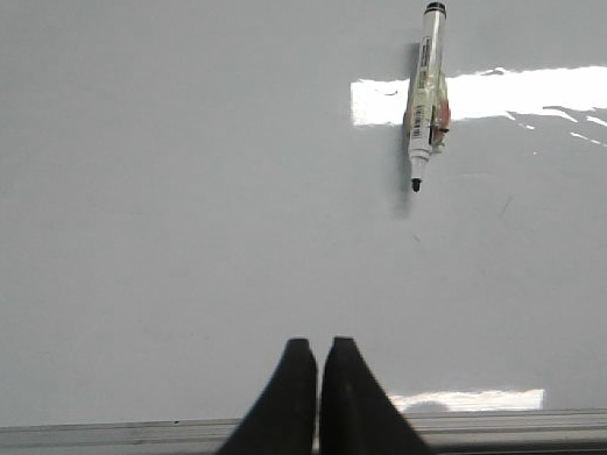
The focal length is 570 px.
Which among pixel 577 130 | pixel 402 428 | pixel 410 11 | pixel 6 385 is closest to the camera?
pixel 402 428

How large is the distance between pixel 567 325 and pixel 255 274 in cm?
18.9

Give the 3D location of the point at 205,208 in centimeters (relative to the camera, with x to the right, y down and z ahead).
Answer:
(-6.2, -1.2, 36.6)

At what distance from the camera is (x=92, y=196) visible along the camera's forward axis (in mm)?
370

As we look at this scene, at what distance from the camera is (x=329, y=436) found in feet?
0.316

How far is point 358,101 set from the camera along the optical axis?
392 mm

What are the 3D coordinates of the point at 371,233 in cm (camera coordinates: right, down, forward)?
(4.2, 0.4, 35.9)

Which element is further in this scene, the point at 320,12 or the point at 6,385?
the point at 320,12

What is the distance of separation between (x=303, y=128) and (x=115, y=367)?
0.188 meters

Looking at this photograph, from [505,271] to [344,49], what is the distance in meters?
0.190

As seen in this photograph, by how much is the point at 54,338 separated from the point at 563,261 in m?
0.307

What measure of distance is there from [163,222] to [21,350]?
0.107m

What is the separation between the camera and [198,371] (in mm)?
332

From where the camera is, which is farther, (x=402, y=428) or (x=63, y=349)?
(x=63, y=349)

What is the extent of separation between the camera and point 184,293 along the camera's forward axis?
1.140 ft

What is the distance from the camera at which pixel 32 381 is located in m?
0.332

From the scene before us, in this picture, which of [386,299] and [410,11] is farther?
[410,11]

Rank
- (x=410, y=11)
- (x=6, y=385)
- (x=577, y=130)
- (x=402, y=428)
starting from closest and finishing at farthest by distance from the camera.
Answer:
(x=402, y=428)
(x=6, y=385)
(x=577, y=130)
(x=410, y=11)

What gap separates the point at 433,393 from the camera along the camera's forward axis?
0.327 metres

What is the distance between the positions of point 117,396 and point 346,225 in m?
0.166

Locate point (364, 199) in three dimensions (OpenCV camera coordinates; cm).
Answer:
(3.9, -1.8, 36.7)

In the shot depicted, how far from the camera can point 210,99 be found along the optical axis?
0.393 meters

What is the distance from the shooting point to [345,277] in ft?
1.148
